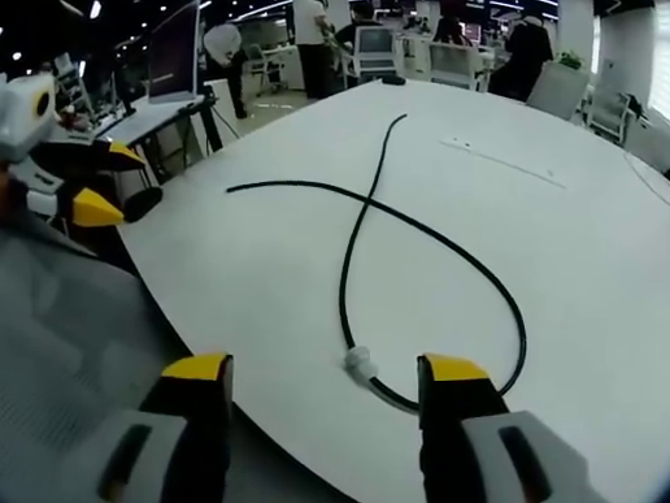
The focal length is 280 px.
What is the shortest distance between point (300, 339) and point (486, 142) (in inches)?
22.33

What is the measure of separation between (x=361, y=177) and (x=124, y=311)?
0.41m

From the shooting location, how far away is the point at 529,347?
0.21 m

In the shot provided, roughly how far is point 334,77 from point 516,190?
347.9cm

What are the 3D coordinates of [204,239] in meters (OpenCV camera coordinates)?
(-0.193, -0.016, 0.372)

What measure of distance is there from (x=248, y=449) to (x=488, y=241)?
0.36 m

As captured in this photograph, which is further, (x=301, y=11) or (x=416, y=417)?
(x=301, y=11)

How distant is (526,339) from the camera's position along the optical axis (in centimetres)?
21.6

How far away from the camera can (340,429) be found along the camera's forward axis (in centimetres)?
19.2

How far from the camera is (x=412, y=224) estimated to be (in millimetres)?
352

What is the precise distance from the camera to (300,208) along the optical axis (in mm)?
399

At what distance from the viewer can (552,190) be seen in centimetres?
37.8

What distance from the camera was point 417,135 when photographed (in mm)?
550

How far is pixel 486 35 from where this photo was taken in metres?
2.00

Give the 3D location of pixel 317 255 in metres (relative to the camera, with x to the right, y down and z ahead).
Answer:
(-0.021, 0.005, 0.331)

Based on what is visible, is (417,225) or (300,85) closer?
(417,225)

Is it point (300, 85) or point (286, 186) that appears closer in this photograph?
point (286, 186)

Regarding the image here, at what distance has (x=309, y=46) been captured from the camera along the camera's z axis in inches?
108.44

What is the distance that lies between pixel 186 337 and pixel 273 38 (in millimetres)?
6033

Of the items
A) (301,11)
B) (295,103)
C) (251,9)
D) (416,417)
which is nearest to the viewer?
(416,417)

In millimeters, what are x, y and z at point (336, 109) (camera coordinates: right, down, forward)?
(7, -412, 721)

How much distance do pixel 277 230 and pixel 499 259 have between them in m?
0.29

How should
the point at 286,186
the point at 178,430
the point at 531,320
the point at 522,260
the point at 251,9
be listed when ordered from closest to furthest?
the point at 178,430 < the point at 531,320 < the point at 522,260 < the point at 286,186 < the point at 251,9
